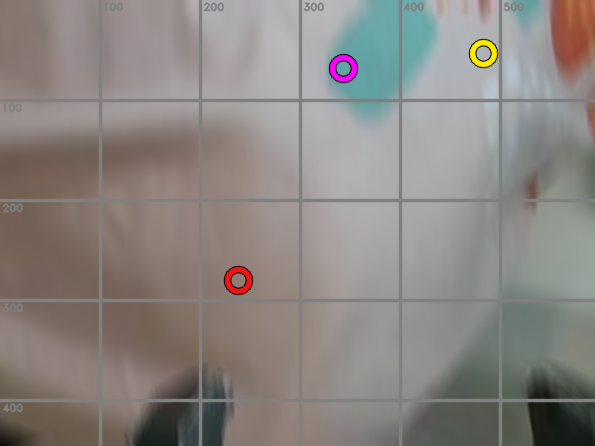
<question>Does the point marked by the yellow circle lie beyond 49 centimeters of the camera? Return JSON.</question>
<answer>{"value": false}</answer>
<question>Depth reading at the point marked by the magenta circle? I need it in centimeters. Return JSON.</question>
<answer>{"value_cm": 21.0}</answer>
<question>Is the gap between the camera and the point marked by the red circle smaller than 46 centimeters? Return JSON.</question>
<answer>{"value": true}</answer>
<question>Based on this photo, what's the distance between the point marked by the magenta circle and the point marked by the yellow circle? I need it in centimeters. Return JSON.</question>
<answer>{"value_cm": 4.8}</answer>
